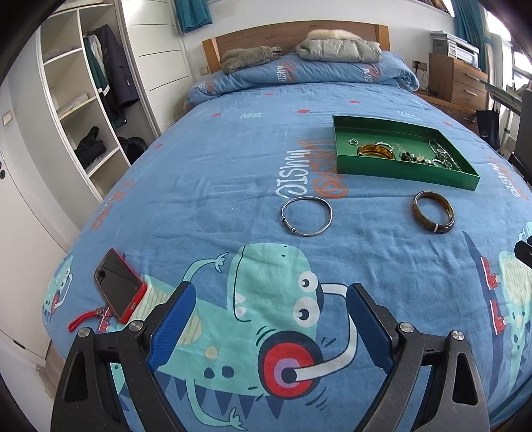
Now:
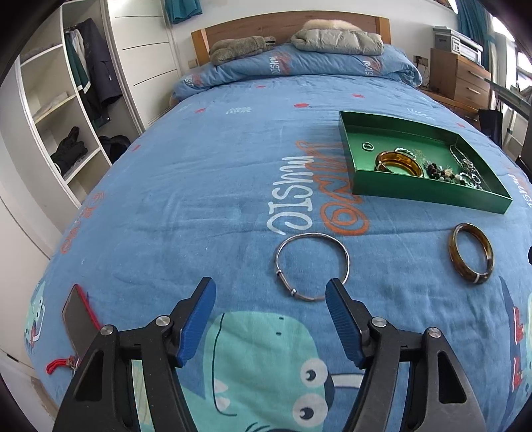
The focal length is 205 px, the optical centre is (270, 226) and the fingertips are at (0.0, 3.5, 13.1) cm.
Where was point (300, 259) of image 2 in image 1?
[298, 211]
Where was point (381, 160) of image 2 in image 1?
[362, 151]
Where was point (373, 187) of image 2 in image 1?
[352, 167]
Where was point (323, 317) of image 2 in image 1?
[313, 246]
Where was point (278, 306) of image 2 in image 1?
[283, 239]
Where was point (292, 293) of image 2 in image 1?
[292, 231]
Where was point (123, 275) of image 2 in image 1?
[161, 233]
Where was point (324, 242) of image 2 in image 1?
[315, 202]
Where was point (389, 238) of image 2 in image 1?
[363, 200]
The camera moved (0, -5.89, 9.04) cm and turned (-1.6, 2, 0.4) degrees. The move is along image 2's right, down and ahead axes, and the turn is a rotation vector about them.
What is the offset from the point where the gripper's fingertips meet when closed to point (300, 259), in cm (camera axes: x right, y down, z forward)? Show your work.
Match in image 1: (298, 211)
Lens distortion: small
With the camera's turn undone = (298, 211) rotated by (1.6, -2, -0.4) degrees = (291, 205)
Shift in y = 205 − 259 = -54 px
Pixels from centre = 205 − 226 = -21 px
Depth = (focal length × move down − pixels from centre × move ahead) ÷ shift = (205 × (-5.89) − (-21) × 9.04) ÷ (-54) = (-1207.45 − (-189.84)) ÷ (-54) = -1017.61 ÷ (-54) = 18.8 cm
Right of the camera = (x − centre x) × depth ÷ focal length = (300 − 270) × 18.8 ÷ 205 = 2.8 cm
Down from the camera = (y − centre y) × depth ÷ focal length = (259 − 226) × 18.8 ÷ 205 = 3.0 cm
From the fingertips = (right, down, depth) − fingertips = (2.8, 3.0, 18.8) − (0.0, 3.5, 13.1) = (2.8, -0.5, 5.7) cm
If I closed now, would that point be between the fingertips? no
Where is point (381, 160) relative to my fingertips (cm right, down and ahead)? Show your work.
Match in image 1: (362, 151)
Lens distortion: too large to triangulate
Depth ≈ 25.2 cm
Right of the camera ≈ 16.0 cm
Down from the camera ≈ -9.5 cm
From the fingertips = (right, down, depth) − fingertips = (16.0, -9.5, 25.2) − (0.0, 3.5, 13.1) = (16.0, -13.0, 12.1) cm
If I closed now, would that point be between the fingertips? no
